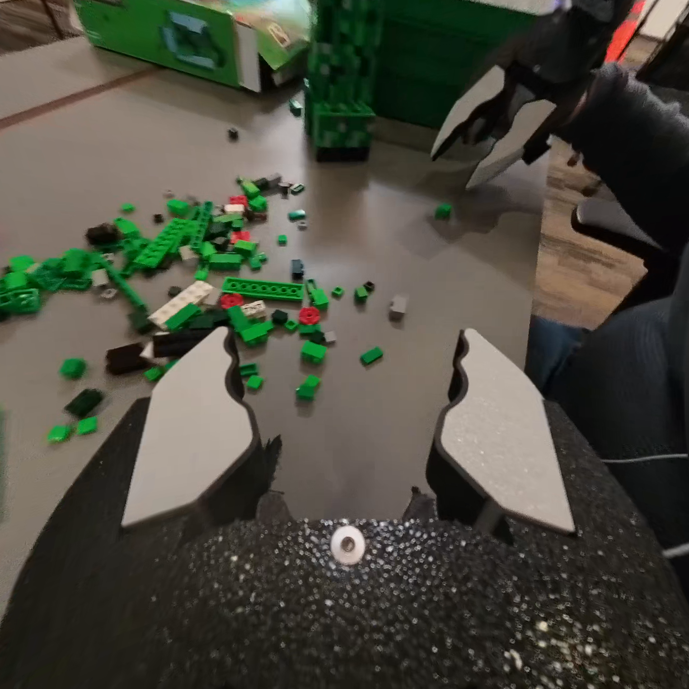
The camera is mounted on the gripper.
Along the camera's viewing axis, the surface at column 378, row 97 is 16.4 in out.
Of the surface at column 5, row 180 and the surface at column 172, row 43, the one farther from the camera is the surface at column 172, row 43.
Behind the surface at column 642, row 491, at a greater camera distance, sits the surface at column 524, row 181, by 7.4 in.
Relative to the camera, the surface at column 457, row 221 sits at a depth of 12.6 in.
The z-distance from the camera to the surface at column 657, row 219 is 12.6 in.
